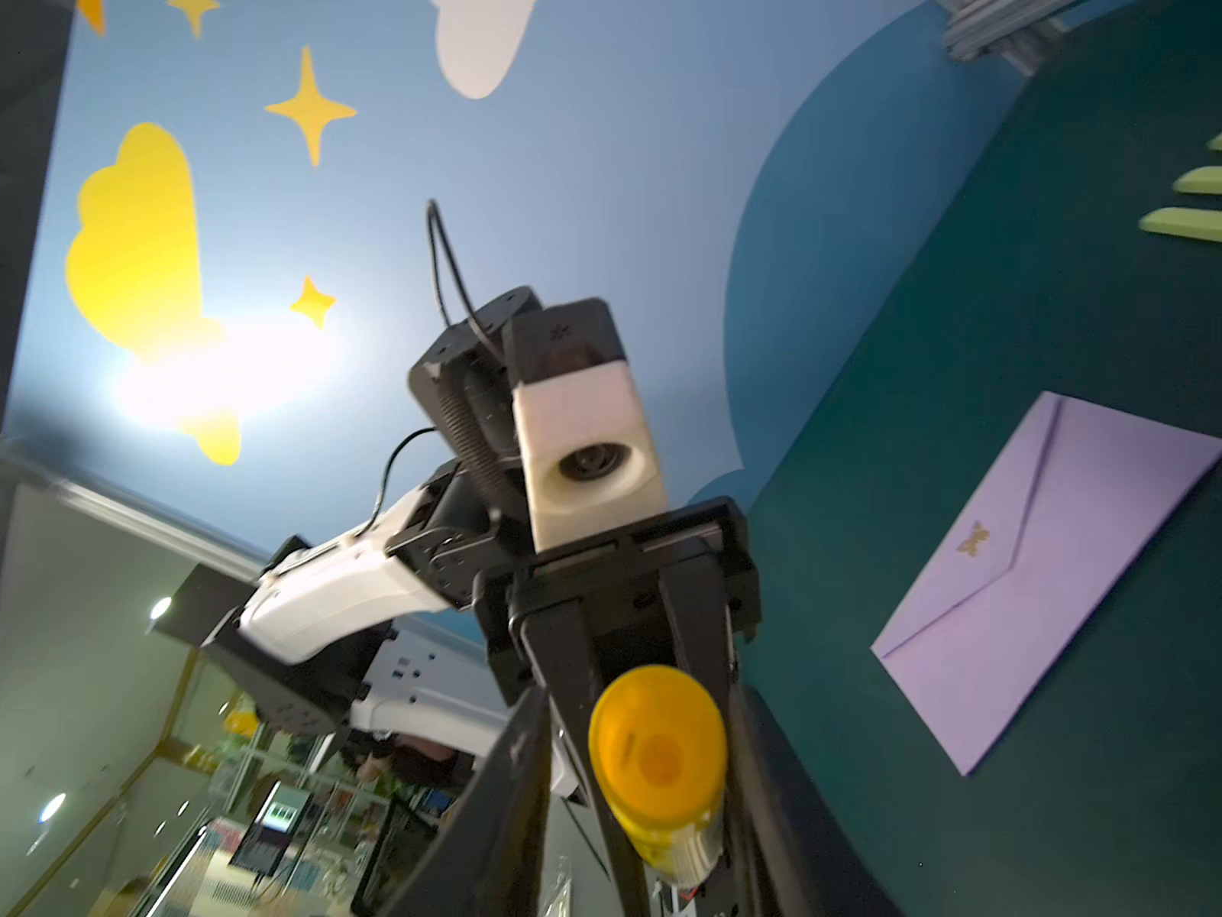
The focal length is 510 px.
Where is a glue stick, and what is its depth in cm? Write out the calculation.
Position in the image: (656, 733)
Edge pixels: (596, 776), (725, 776)
Span in the image = 725 - 596 = 129 px
Real span: about 2.2 cm
Distance = focal length * real span / span in the image = 510 * 2.2 / 129 = 8.7 cm
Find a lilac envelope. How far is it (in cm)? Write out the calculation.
Position in the image: (1094, 472)
Edge pixels: (966, 506), (1095, 608)
Span in the image = sqrt((1095 - 966)^2 + (608 - 506)^2) = 164 px
Real span: about 10.0 cm
Distance = focal length * real span / span in the image = 510 * 10.0 / 164 = 31.1 cm
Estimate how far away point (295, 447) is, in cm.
67.0
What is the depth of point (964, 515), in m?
0.381
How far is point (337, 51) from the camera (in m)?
0.540
